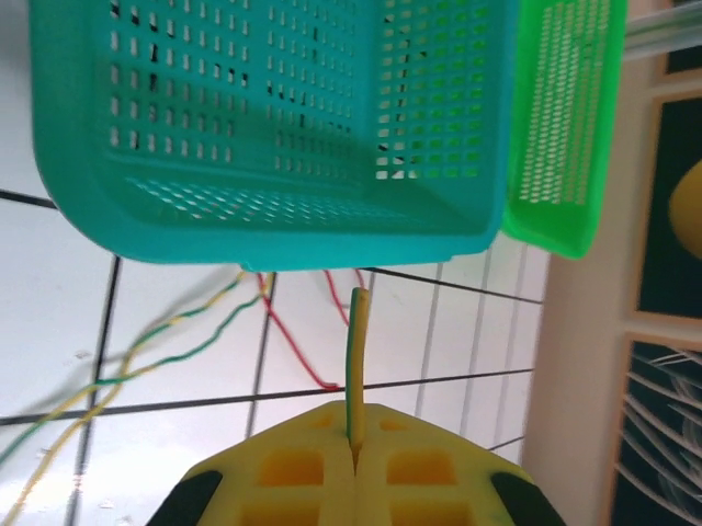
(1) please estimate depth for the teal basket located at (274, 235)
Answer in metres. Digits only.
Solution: 0.16
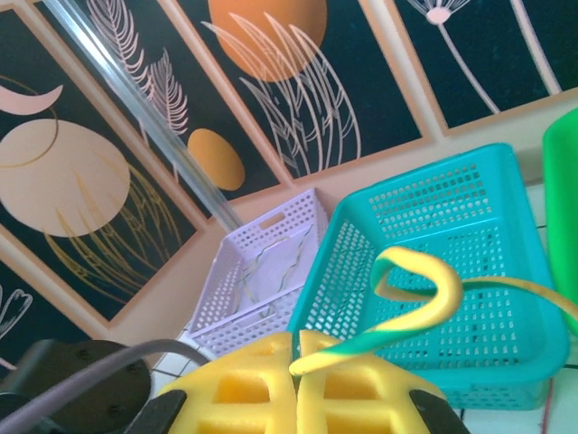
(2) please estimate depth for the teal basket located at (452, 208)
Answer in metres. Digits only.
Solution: 0.54
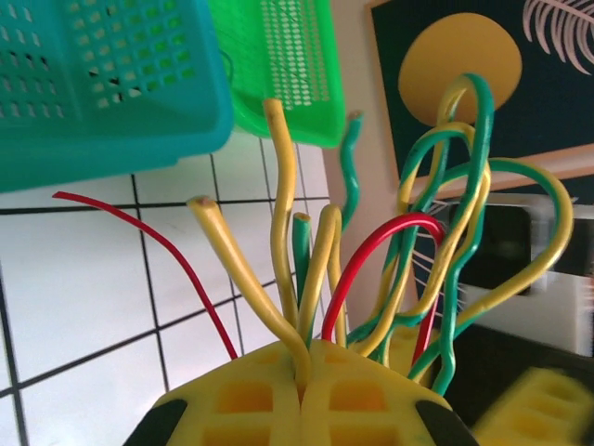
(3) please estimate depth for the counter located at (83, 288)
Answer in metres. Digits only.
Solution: 0.25
